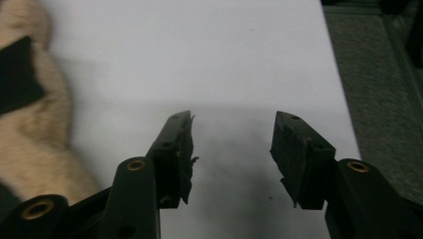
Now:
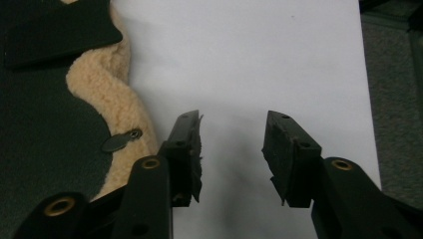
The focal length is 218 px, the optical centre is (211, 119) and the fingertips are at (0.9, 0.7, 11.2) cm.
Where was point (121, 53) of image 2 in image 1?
[49, 108]
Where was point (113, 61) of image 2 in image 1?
[38, 121]
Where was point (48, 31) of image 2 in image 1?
out of view
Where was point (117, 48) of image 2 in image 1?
[43, 104]
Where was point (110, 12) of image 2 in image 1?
[33, 62]
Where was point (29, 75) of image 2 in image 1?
out of view
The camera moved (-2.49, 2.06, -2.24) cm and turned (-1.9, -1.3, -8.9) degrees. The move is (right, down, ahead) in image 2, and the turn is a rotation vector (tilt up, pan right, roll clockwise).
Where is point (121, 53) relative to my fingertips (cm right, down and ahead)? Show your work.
Match in image 1: (49, 108)
Lens distortion: small
With the camera's turn undone = (49, 108) rotated by (1.9, 1.3, 8.9) degrees = (60, 77)
Parallax in x = 60 − 121 = -61 px
Pixels from centre = 60 − 211 = -151 px
Depth = (focal length × move right − pixels from centre × move ahead) ÷ parallax = (218 × (-2.49) − (-151) × (-2.24)) ÷ (-61) = (-542.82 − 338.24) ÷ (-61) = -881.06 ÷ (-61) = 14.4 cm
Right of the camera = (x − centre x) × depth ÷ focal length = (121 − 211) × 14.4 ÷ 218 = -5.9 cm
Down from the camera = (y − centre y) × depth ÷ focal length = (53 − 119) × 14.4 ÷ 218 = -4.4 cm
Offset = (right, down, depth) − fingertips = (-5.9, -4.4, 14.4) − (0.9, 0.7, 11.2) = (-6.8, -5.1, 3.2) cm
Between the fingers? no
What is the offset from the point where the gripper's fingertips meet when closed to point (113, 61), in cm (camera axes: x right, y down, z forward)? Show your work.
Match in image 1: (38, 121)
Lens distortion: small
With the camera's turn undone = (38, 121) rotated by (1.9, 1.3, 8.9) degrees = (48, 88)
Parallax in x = 48 − 113 = -65 px
Pixels from centre = 48 − 211 = -163 px
Depth = (focal length × move right − pixels from centre × move ahead) ÷ parallax = (218 × (-2.49) − (-163) × (-2.24)) ÷ (-65) = (-542.82 − 365.12) ÷ (-65) = -907.94 ÷ (-65) = 14.0 cm
Right of the camera = (x − centre x) × depth ÷ focal length = (113 − 211) × 14.0 ÷ 218 = -6.3 cm
Down from the camera = (y − centre y) × depth ÷ focal length = (61 − 119) × 14.0 ÷ 218 = -3.7 cm
Offset = (right, down, depth) − fingertips = (-6.3, -3.7, 14.0) − (0.9, 0.7, 11.2) = (-7.2, -4.4, 2.8) cm
Between the fingers? no
